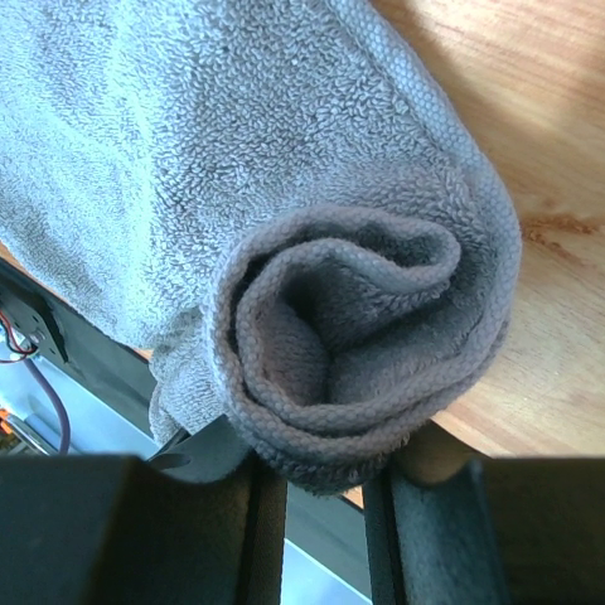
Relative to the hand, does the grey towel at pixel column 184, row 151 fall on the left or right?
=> Left.
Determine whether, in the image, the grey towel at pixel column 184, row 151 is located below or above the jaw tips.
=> Above.
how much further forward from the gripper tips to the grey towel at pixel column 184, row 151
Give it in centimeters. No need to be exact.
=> 2 centimetres.
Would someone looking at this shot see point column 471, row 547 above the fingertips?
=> No.
